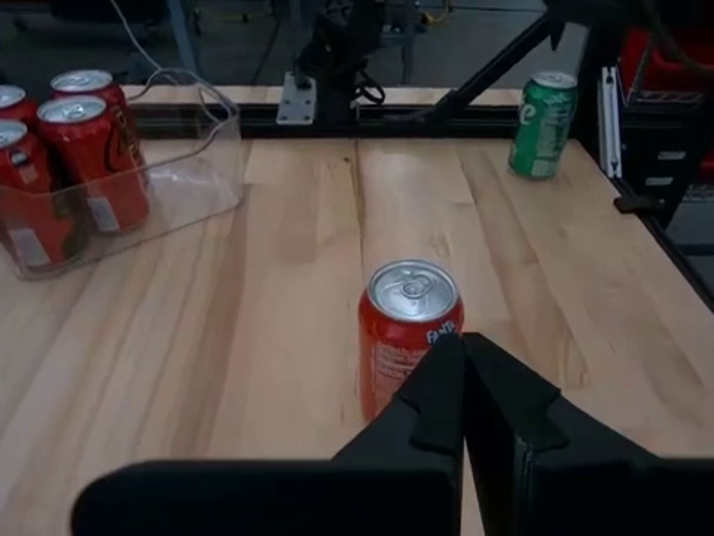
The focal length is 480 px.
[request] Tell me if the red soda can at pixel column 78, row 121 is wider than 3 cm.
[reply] Yes.
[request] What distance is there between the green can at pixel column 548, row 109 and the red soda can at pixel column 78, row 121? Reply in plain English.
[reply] Straight line: 48.6 cm.
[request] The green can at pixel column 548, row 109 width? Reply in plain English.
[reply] It measures about 6.2 cm.
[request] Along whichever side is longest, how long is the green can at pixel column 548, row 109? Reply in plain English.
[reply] 12.9 cm end to end.
